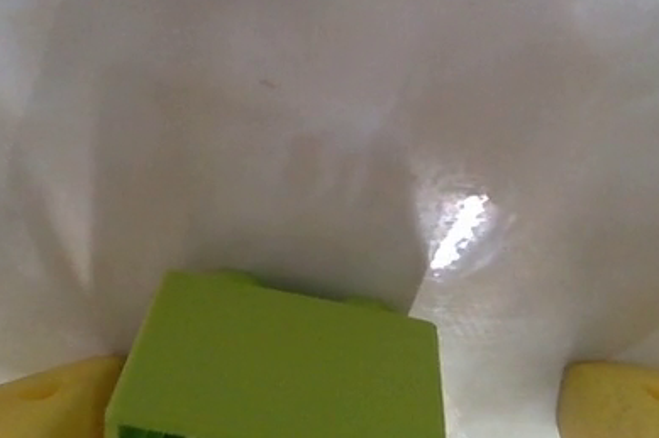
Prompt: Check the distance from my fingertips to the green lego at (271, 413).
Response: Distance is 3.3 centimeters.

